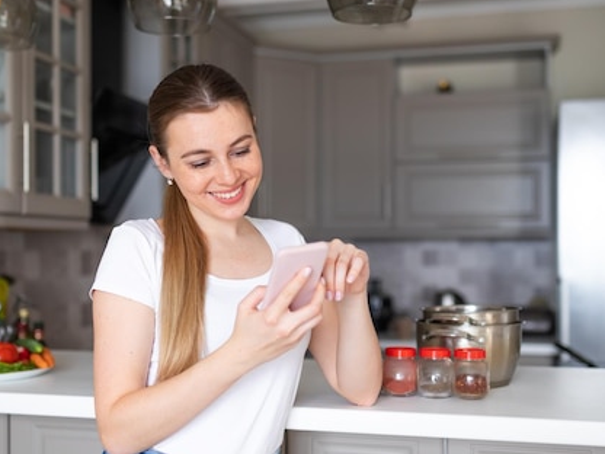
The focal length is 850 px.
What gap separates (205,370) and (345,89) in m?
3.49

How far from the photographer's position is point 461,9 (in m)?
4.63

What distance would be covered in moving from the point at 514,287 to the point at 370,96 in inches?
50.4

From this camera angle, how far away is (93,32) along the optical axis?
3363mm

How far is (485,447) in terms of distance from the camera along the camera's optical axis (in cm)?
153

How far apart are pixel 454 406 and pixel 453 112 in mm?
2985

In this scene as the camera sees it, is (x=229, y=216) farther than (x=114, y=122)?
No

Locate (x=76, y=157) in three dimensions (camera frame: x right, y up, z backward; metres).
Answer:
(-0.78, 0.24, -2.91)

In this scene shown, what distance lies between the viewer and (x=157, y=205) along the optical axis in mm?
3588

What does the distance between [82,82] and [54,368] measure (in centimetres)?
121

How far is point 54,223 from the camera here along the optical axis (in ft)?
9.00

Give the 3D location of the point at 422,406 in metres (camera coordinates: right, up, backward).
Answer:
(0.22, -0.33, -1.57)

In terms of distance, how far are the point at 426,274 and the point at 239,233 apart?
3353mm

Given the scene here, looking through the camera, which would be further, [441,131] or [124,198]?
[441,131]

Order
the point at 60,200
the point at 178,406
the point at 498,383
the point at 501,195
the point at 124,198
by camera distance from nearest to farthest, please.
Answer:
1. the point at 178,406
2. the point at 498,383
3. the point at 60,200
4. the point at 124,198
5. the point at 501,195

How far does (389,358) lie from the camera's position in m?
1.69

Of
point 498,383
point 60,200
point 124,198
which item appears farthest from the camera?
point 124,198

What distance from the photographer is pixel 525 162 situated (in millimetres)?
4274

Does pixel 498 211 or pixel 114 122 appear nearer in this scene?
pixel 114 122

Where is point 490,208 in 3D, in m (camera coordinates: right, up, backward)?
(0.95, 0.09, -4.30)

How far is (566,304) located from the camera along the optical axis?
12.3 feet

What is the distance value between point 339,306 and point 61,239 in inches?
90.7

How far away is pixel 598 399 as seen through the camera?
167cm
